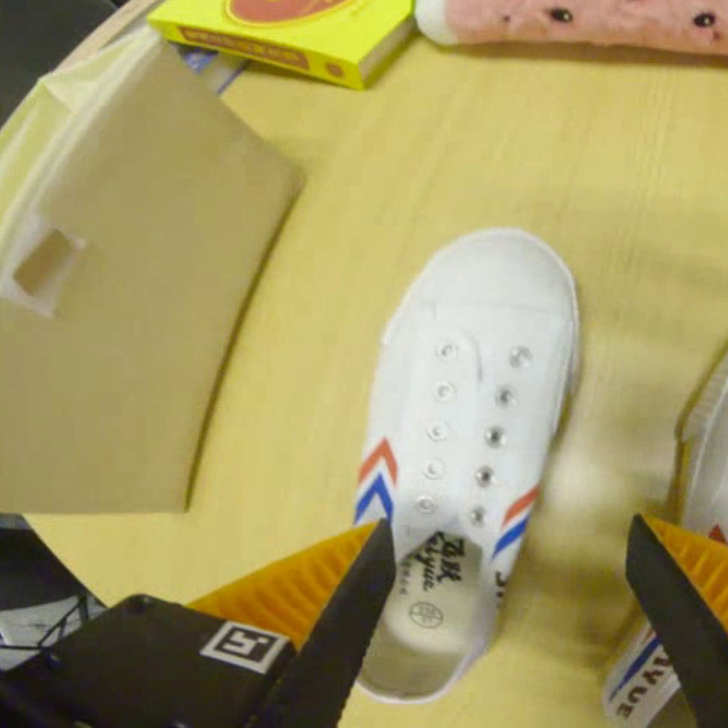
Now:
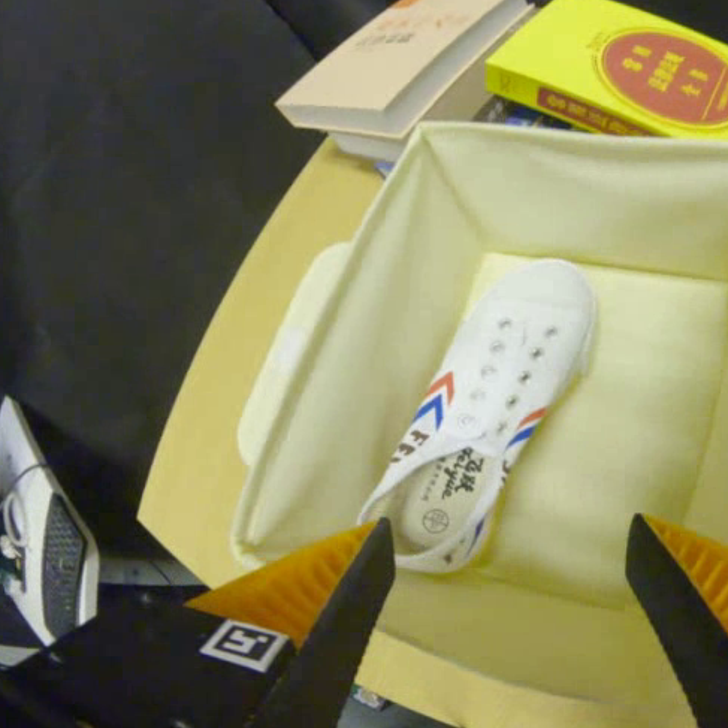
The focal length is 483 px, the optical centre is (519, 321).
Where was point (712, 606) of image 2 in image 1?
on the gripper
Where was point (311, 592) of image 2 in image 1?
on the gripper
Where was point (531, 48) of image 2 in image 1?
out of view
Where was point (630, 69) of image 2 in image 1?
out of view
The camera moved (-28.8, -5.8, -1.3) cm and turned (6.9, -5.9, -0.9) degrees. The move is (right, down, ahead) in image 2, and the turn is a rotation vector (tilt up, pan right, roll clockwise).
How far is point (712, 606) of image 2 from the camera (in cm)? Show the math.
Same point in image 1: it moves with the camera, so can't triangulate
Depth ≈ 8.4 cm
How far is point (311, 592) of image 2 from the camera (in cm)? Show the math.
Same point in image 1: it moves with the camera, so can't triangulate
Depth ≈ 9.1 cm
